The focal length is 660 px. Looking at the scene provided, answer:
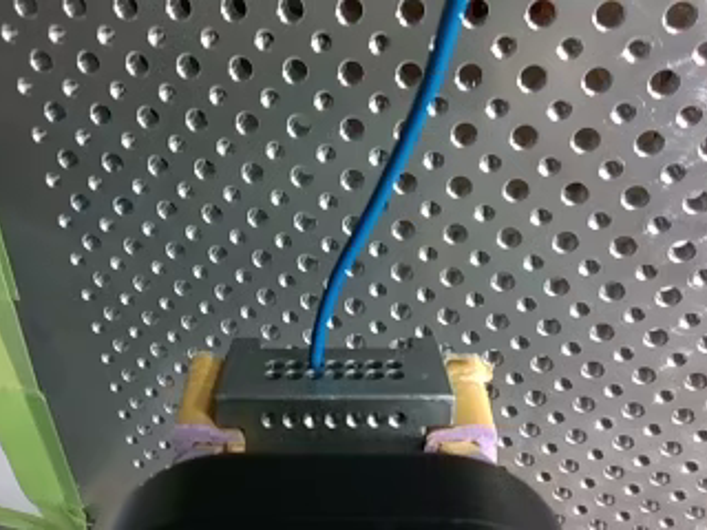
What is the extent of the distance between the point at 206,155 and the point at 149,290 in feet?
0.26

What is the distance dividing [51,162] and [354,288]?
0.450 ft

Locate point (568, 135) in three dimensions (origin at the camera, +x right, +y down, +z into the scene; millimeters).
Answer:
(73, -44, 230)

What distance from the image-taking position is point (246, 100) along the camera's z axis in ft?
0.80

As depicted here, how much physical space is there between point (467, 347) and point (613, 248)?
7.3cm

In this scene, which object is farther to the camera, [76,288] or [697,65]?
[76,288]

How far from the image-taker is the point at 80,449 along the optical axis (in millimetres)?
384

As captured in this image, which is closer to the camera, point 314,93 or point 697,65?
point 697,65

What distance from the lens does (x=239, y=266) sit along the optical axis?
0.29 metres

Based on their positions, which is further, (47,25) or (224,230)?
(224,230)

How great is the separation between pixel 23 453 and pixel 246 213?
24.4 centimetres

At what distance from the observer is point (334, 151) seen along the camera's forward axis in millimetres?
249

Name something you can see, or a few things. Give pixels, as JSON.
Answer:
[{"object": "connector", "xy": [376, 387]}, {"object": "blue cable", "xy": [387, 175]}]

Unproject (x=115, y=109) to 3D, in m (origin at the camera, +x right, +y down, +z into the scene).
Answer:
(-0.092, -0.060, 0.257)

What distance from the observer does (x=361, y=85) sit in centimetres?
23.4

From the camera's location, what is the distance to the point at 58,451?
0.39 meters

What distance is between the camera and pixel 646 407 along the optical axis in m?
0.29

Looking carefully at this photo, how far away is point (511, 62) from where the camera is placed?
0.22 metres
